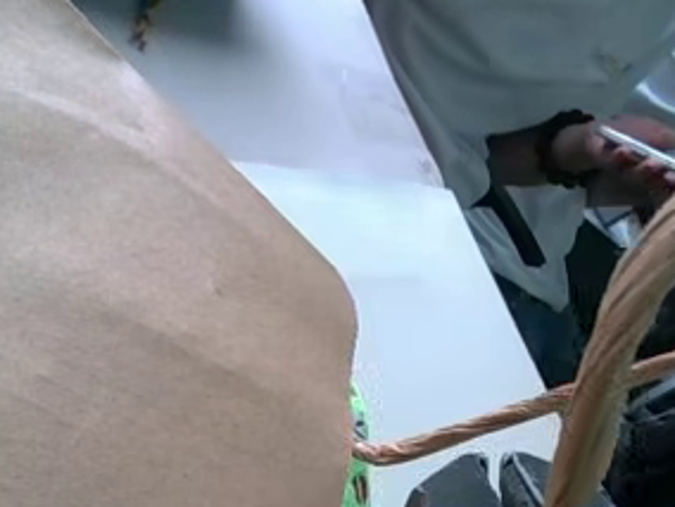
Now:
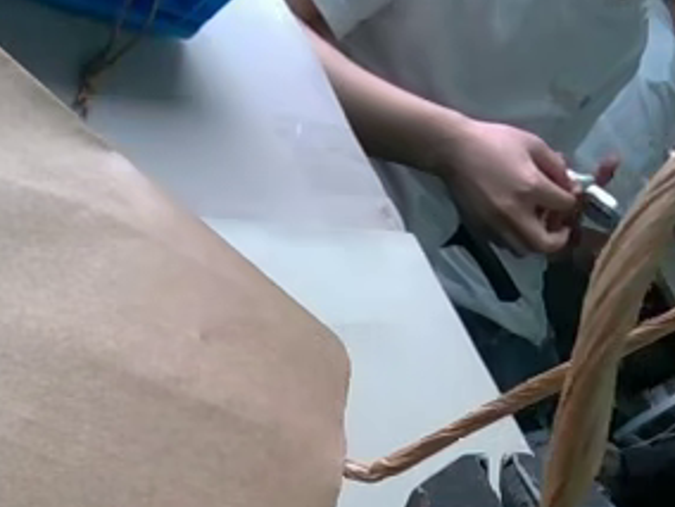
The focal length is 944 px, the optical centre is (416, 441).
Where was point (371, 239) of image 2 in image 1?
[410, 193]
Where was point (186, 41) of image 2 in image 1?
out of view
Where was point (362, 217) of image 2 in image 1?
[402, 170]
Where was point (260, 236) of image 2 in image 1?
[299, 184]
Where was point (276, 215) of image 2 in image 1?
[322, 163]
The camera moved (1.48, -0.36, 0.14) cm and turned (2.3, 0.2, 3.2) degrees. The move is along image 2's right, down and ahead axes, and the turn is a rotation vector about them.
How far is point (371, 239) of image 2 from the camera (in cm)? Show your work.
In image 1: (410, 193)
Lens distortion: small
Corrected for the turn = (410, 193) rotated by (-2.3, -0.2, -3.2) degrees = (394, 234)
Parallax in x = 394 - 371 = 23 px
Pixels from centre = 394 - 416 = -22 px
Depth = (focal length * move right - pixels from centre * move ahead) / parallax = (944 * 1.48 - (-22) * 0.14) / 23 = (1397.12 - (-3.08)) / 23 = 1400.2 / 23 = 60.9 cm
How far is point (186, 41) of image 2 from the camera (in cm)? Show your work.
In image 1: out of view, so can't triangulate
Estimated depth ≈ 50.3 cm
